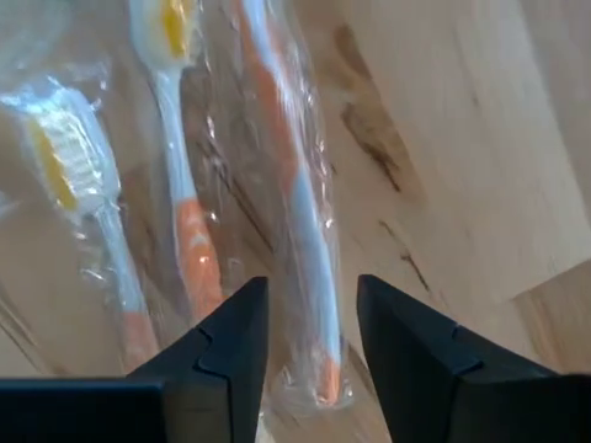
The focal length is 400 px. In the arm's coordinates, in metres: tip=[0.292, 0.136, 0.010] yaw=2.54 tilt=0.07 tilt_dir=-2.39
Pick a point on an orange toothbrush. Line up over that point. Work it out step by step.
Orange toothbrush: pixel (292, 222)
Where the gripper would land: (315, 268)
Gap right in the image ~ -0.007 m
Gap up in the image ~ 0.014 m
Image right, in the arm's axes = (cos(yaw), sin(yaw)) = (cos(2.54), sin(2.54)) = (-0.824, 0.566)
Image up, in the arm's axes = (-sin(yaw), cos(yaw)) = (-0.566, -0.824)
Move = gap right * image right + gap up * image up = -0.007 * (-0.824, 0.566) + 0.014 * (-0.566, -0.824) = (-0.002, -0.015) m
New position = tip + move = (0.292, 0.136) + (-0.002, -0.015) = (0.290, 0.121) m
Distance to move = sqrt((-0.002)**2 + (-0.015)**2) = 0.015 m
Lined up before the move (within 0.02 m)? 0.015 < 0.02, so yes
